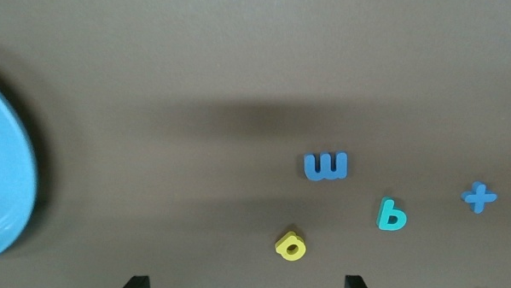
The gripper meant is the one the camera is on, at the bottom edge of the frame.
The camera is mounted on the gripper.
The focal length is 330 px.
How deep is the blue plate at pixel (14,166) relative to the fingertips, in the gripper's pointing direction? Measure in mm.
105
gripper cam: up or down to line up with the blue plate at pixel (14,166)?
up
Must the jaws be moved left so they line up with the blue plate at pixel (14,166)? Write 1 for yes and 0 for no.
1
